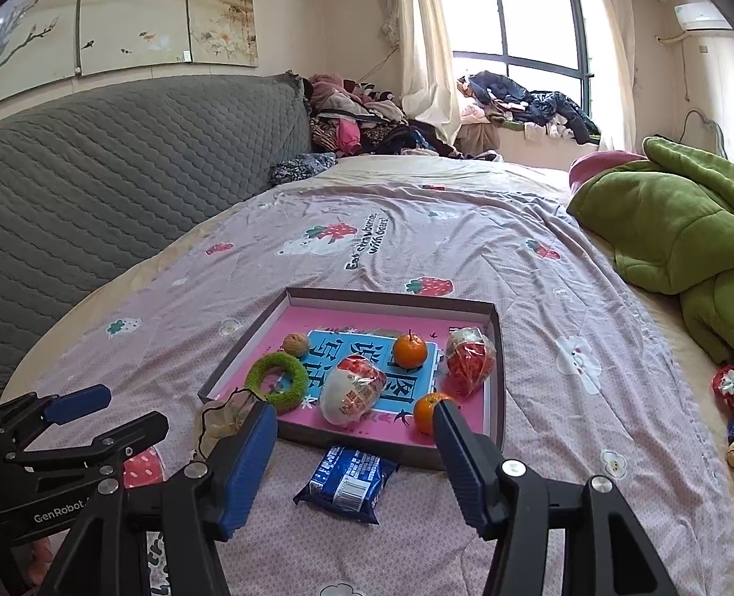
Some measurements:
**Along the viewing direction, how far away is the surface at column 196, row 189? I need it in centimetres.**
approximately 93.9 cm

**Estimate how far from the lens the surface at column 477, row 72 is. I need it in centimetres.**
approximately 239.3 cm

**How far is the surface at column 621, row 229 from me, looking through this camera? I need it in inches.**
approximately 21.0 in

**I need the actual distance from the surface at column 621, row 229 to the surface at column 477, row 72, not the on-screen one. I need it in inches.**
approximately 110.7 in

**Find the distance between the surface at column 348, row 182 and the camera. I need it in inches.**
approximately 44.9 in

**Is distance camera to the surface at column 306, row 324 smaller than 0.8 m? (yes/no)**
yes

